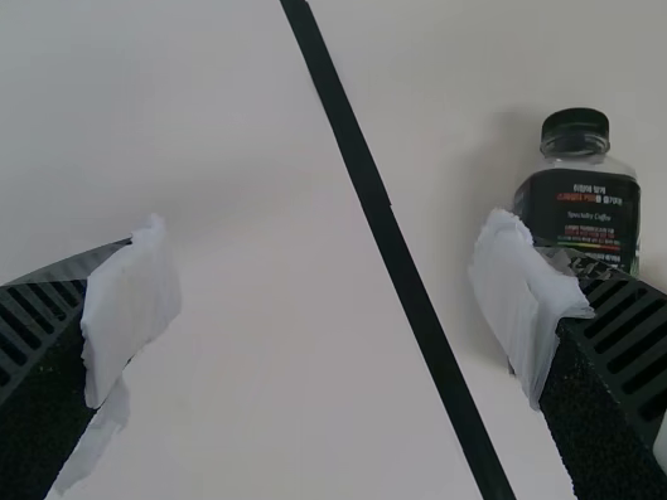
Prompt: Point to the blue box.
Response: not found

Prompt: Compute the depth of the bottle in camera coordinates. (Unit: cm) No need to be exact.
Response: roughly 27 cm

